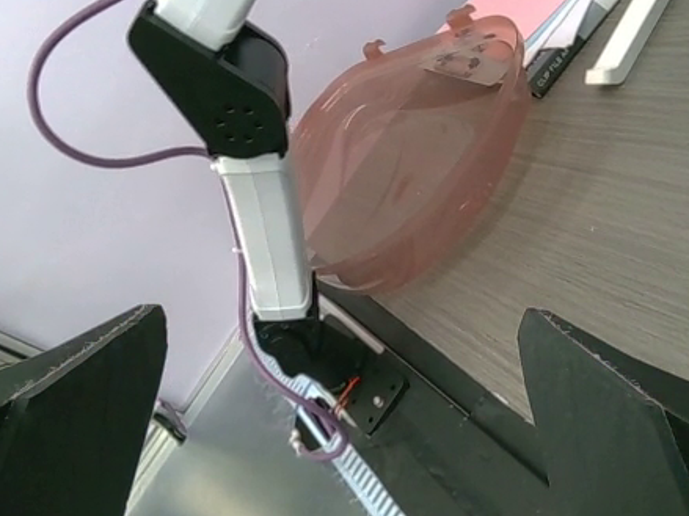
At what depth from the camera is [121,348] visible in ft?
0.39

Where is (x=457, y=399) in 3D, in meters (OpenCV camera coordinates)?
(0.107, 0.133, 0.584)

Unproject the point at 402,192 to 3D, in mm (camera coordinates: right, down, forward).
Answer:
(78, -89, 821)

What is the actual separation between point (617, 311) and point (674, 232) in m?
0.08

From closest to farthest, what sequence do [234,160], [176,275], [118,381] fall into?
[118,381] < [234,160] < [176,275]

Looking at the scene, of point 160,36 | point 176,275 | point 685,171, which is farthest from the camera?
point 176,275

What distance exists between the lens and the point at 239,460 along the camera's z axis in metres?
0.79

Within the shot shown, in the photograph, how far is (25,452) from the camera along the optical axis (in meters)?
0.09

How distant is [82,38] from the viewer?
0.78m

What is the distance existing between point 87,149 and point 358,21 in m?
0.44

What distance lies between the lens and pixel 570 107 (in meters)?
0.66

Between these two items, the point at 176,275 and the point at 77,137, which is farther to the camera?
the point at 176,275

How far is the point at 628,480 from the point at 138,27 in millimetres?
379

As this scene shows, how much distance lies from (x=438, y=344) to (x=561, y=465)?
0.52 m

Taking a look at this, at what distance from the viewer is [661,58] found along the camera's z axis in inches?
23.64

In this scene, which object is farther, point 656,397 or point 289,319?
point 289,319

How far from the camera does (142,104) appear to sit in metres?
0.83

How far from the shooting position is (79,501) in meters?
0.10

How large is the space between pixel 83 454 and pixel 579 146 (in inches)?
24.04

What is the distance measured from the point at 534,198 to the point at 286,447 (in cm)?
40.1

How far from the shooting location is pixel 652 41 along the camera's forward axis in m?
0.62

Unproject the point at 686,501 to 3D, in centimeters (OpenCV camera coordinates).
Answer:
(4.2, 3.0, 7.5)

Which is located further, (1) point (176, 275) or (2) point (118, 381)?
(1) point (176, 275)
